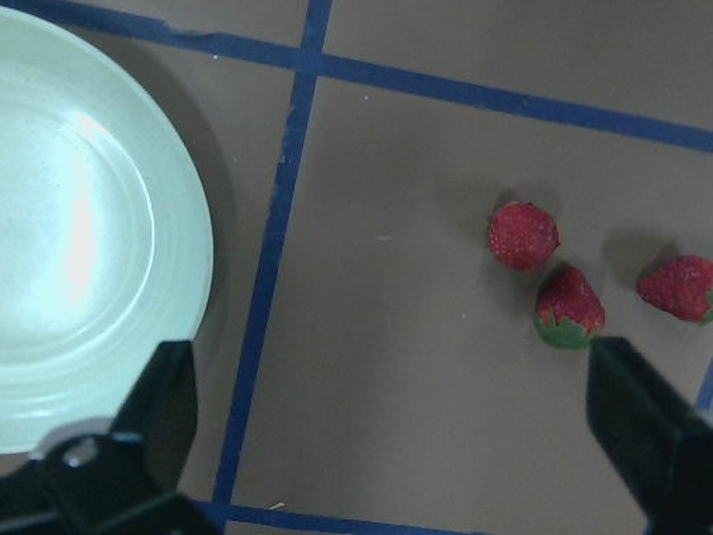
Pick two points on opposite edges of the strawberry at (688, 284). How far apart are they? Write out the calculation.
True span: about 2.9 cm
Edges: (674, 314), (701, 257)
Span in the image = sqrt((701 - 674)^2 + (314 - 257)^2) = 63 px
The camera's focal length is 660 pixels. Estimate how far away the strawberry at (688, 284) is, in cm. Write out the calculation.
Depth = focal length * true span / span in the image = 660 * 2.9 / 63 = 30.4 cm
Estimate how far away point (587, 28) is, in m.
0.289
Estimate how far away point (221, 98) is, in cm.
28.5
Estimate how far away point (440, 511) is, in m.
0.347
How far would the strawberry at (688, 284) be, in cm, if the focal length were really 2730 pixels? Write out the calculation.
Depth = focal length * true span / span in the image = 2730 * 2.9 / 63 = 125.7 cm
